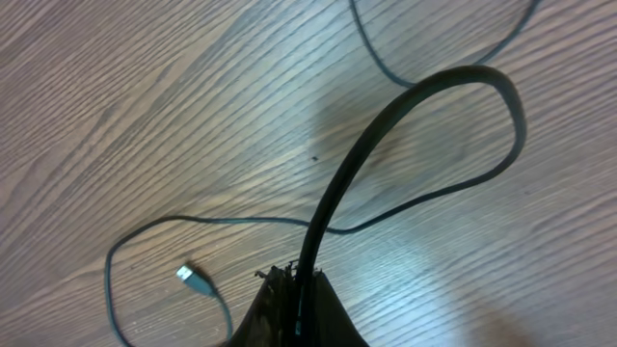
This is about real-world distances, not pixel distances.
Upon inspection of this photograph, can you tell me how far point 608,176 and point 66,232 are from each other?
51.9 cm

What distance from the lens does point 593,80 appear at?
24.1cm

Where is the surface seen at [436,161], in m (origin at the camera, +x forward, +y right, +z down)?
(0.271, 0.113, -0.009)

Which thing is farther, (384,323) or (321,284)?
(384,323)

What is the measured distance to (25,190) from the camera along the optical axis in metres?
0.32

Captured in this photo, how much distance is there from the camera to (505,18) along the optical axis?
237 millimetres

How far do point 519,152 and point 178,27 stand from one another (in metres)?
0.31

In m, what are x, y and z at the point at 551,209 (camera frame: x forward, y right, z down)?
(0.270, 0.215, 0.033)

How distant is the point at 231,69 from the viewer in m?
0.27

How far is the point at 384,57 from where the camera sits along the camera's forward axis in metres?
0.25

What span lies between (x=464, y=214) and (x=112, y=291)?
0.38 metres

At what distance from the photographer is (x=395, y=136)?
26.9cm

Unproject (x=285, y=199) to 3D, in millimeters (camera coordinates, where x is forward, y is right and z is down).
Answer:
(295, -19, 25)

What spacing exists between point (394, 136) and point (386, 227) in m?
0.09

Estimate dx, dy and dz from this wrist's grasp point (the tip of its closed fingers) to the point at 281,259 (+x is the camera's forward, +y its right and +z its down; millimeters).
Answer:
(218, -23, 53)

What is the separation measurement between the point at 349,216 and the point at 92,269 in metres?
0.29

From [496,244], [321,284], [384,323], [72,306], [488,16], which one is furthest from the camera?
[72,306]

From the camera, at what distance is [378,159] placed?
27.6 centimetres

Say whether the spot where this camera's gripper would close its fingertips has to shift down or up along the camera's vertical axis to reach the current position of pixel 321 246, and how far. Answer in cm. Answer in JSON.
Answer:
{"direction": "down", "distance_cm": 3.7}

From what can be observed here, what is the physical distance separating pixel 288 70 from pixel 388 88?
0.280 ft

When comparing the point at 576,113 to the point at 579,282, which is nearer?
the point at 576,113

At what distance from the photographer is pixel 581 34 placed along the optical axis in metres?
0.23

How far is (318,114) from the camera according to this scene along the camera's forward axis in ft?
0.89

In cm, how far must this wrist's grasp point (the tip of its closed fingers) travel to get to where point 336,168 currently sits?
19.3

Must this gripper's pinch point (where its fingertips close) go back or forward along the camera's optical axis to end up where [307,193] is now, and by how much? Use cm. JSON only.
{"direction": "forward", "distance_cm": 19.6}

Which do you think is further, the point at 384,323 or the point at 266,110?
the point at 384,323

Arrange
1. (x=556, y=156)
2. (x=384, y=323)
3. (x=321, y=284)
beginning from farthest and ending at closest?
1. (x=384, y=323)
2. (x=556, y=156)
3. (x=321, y=284)
